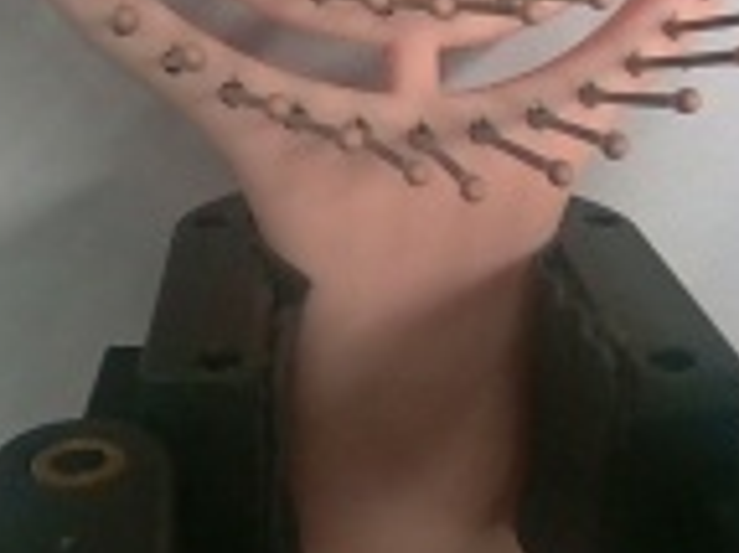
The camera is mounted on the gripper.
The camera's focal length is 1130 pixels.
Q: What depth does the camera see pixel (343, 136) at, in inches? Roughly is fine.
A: The camera is 3 inches from pixel (343, 136).
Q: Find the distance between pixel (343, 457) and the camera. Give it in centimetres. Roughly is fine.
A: About 9 centimetres.
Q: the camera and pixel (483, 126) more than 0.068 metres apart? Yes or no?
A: Yes.
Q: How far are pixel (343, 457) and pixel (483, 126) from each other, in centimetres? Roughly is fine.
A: The distance is about 3 centimetres.
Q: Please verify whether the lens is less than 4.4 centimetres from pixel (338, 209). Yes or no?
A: No.
